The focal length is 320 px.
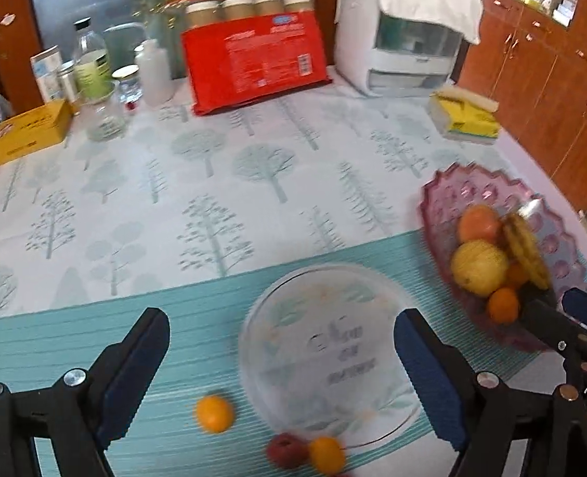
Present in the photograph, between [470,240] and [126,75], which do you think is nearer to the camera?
[470,240]

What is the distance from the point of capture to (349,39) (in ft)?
1.841

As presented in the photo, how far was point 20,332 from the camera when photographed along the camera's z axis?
10.30 inches

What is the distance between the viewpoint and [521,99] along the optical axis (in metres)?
1.526

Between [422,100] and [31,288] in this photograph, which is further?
[422,100]

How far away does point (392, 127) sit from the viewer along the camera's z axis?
55.5cm

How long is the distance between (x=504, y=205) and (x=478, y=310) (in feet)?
0.639

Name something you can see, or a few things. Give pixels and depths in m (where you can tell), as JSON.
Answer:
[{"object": "larger orange fruit", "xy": [479, 224], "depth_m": 0.352}, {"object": "big yellow fruit", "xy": [480, 268], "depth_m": 0.302}, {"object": "red fruit", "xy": [288, 451], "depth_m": 0.220}, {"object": "desk", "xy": [176, 166], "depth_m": 0.442}, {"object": "clear glass plate", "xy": [332, 343]}, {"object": "pink bowl", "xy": [436, 197], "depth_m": 0.371}]

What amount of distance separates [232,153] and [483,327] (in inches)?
16.00

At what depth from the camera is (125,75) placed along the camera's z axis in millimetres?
508

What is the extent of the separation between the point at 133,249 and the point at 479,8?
803 millimetres

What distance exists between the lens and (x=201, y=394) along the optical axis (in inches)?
10.46

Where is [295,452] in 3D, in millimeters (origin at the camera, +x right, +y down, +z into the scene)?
(4, 176, 221)

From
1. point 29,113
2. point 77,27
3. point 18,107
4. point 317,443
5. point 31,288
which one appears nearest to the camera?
point 317,443

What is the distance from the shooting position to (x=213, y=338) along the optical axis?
0.987 feet

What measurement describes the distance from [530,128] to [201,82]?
6.655 feet

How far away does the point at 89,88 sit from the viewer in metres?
0.471

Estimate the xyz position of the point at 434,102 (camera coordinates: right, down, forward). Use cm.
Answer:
(29.5, -27.7, 57.2)
